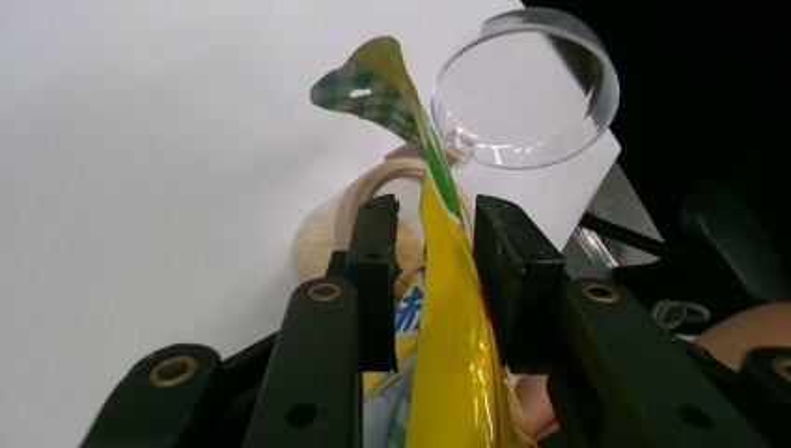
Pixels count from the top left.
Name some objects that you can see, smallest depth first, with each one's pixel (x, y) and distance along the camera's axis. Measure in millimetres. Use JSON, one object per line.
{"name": "clear round lid", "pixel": [502, 133], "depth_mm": 206}
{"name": "black office chair", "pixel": [726, 264], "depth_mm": 359}

